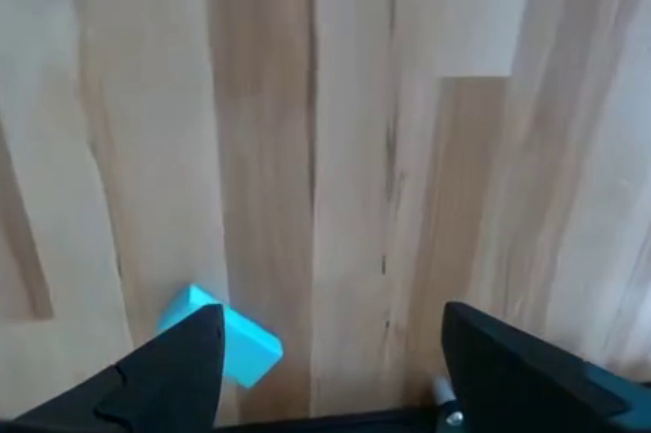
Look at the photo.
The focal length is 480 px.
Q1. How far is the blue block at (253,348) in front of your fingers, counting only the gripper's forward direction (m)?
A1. 0.115 meters ahead.

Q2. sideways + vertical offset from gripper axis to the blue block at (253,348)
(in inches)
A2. The gripper should go 1.2 inches to the left and 3.2 inches down.

